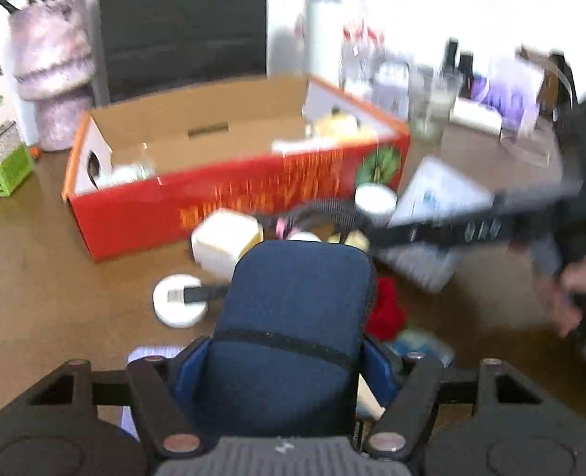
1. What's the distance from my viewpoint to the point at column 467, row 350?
21.9 cm.
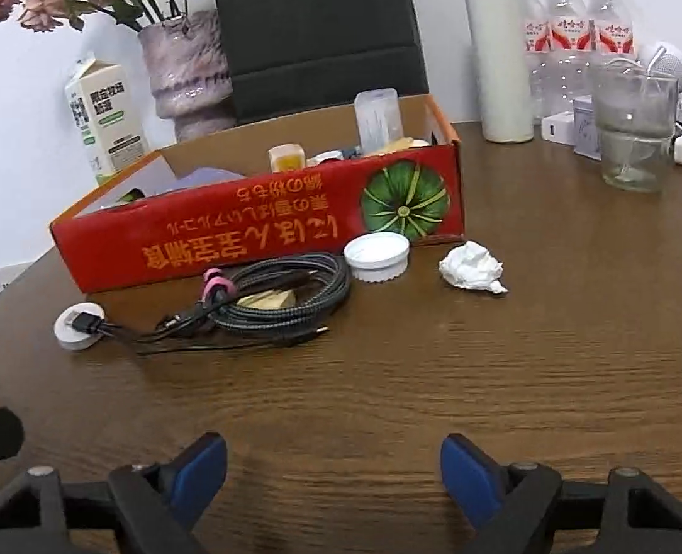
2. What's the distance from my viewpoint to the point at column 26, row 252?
102.9 cm.
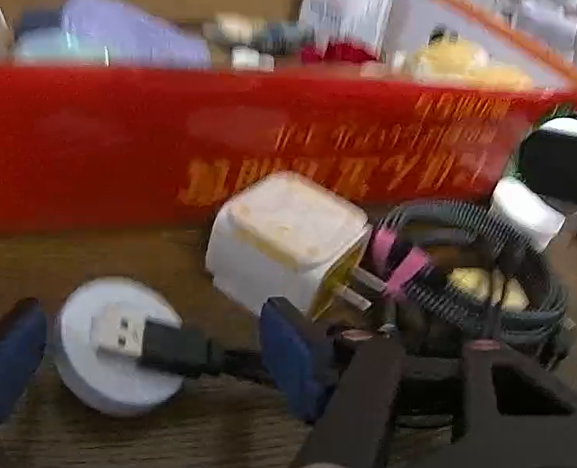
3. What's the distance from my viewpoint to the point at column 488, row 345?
10.4 cm.
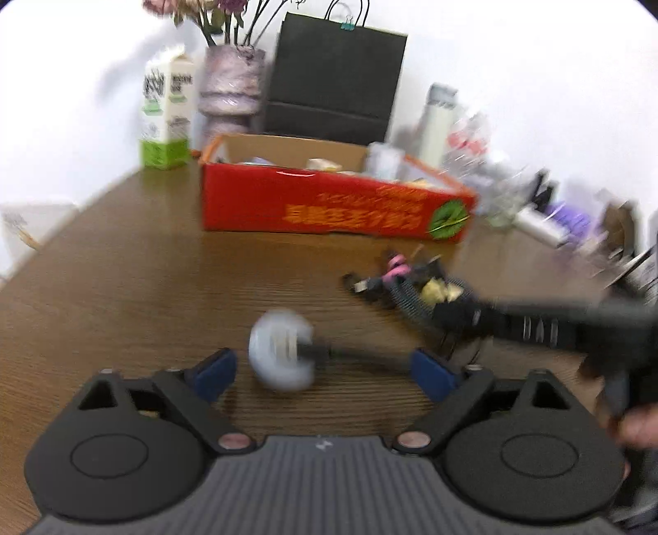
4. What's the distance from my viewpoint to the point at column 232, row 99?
49.7 cm.
